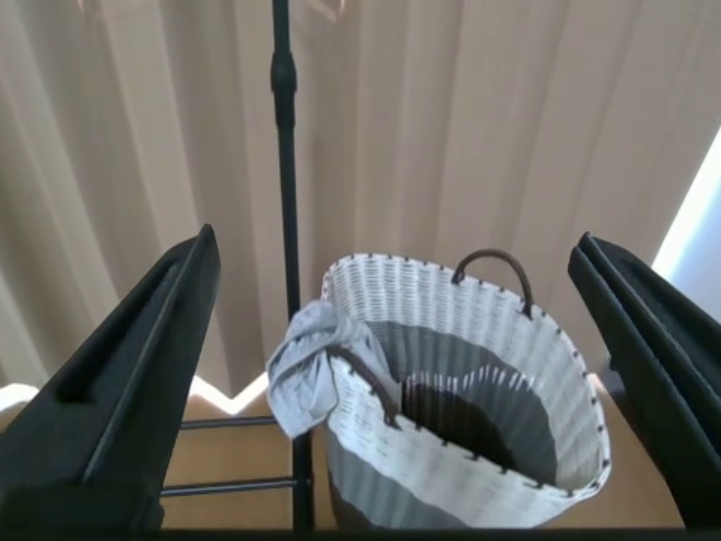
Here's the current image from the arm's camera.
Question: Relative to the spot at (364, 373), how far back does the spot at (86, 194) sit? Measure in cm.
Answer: 19.9 cm

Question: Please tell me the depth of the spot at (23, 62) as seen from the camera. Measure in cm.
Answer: 70.3 cm

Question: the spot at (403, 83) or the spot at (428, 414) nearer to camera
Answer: the spot at (403, 83)

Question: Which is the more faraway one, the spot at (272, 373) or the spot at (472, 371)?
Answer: the spot at (472, 371)

